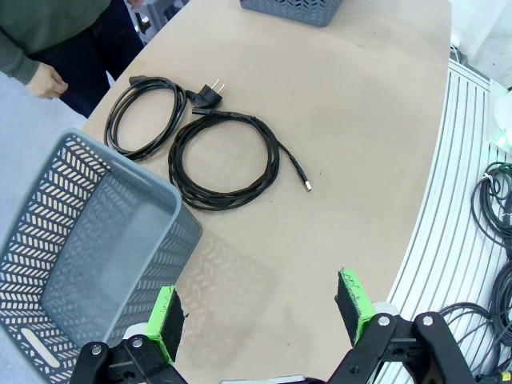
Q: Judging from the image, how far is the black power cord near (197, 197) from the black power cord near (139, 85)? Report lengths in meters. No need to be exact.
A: 0.25m
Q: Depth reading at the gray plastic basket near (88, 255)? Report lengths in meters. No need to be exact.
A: 0.40m
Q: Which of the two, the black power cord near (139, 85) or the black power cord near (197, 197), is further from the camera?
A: The black power cord near (139, 85)
